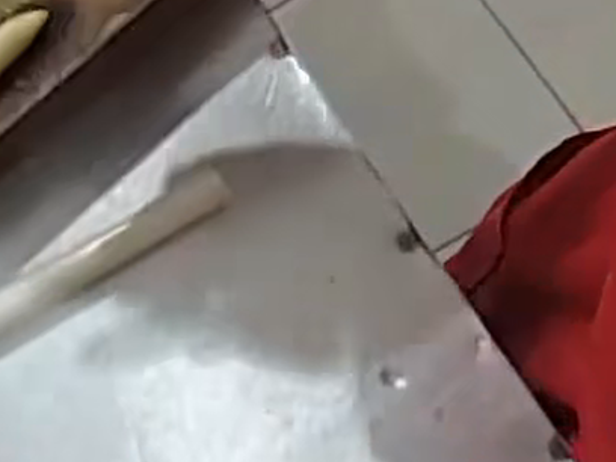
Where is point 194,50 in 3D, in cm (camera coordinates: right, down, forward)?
(-6.4, -10.1, 62.5)

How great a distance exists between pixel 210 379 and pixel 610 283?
0.656 ft

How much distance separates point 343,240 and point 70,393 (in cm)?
15.7

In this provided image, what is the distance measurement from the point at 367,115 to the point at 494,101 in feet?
0.541

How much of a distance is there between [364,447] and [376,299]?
0.239ft

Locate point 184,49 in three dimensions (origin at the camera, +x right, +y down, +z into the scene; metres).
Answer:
(-0.069, -0.102, 0.624)

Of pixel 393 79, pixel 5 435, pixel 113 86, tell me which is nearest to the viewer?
pixel 5 435

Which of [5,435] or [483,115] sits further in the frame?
[483,115]

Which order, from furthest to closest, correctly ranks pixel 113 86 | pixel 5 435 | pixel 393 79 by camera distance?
pixel 393 79, pixel 113 86, pixel 5 435

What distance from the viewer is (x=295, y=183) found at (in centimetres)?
58.8

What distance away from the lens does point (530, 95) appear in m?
1.462

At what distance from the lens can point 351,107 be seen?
4.654 feet

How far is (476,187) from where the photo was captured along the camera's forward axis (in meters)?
1.468

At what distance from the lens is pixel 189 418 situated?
0.554m

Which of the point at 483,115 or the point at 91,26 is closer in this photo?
the point at 91,26

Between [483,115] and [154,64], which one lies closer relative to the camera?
[154,64]

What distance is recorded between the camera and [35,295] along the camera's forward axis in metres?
0.552

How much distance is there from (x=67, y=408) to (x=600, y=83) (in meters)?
1.078

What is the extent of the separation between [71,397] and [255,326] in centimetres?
9.7

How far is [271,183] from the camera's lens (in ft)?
1.922

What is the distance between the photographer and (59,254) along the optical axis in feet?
1.848

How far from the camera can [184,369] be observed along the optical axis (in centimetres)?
55.6

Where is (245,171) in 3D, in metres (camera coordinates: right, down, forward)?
(-0.033, -0.031, 0.585)
